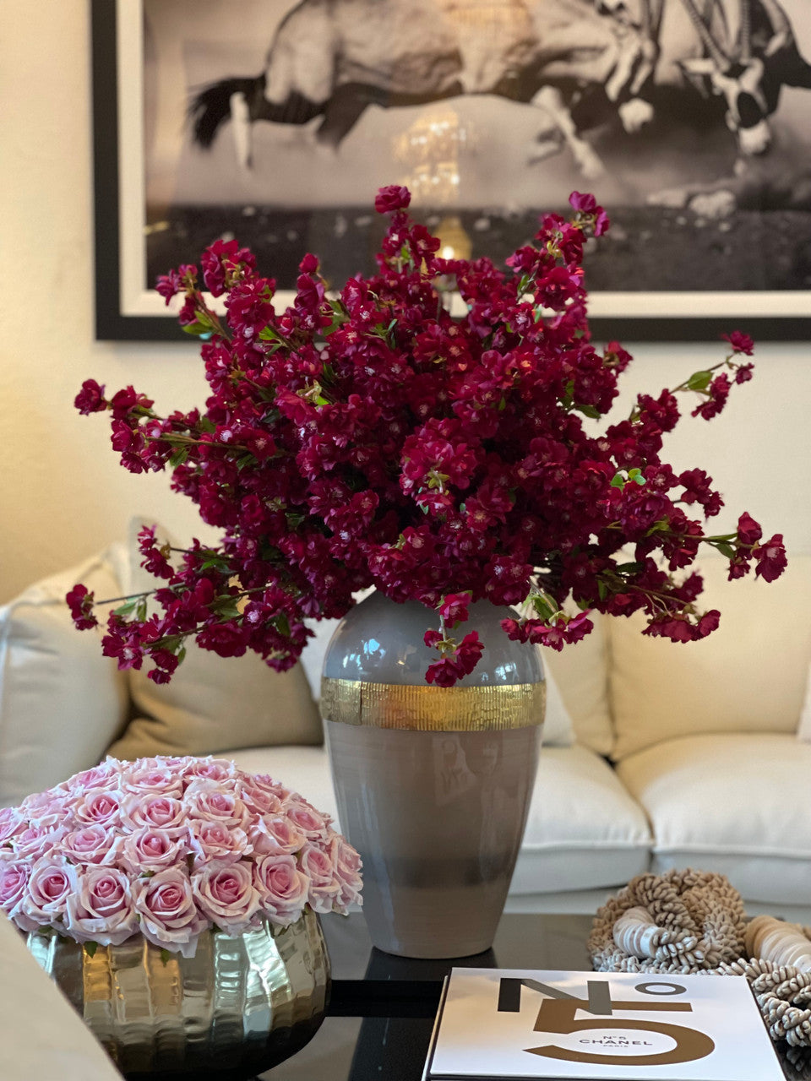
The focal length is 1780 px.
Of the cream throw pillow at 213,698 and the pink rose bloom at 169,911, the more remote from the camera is the cream throw pillow.
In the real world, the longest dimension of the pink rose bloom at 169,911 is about 0.08 metres.
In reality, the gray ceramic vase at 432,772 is 0.22 metres wide.
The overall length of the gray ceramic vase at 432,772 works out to 0.38 metres.
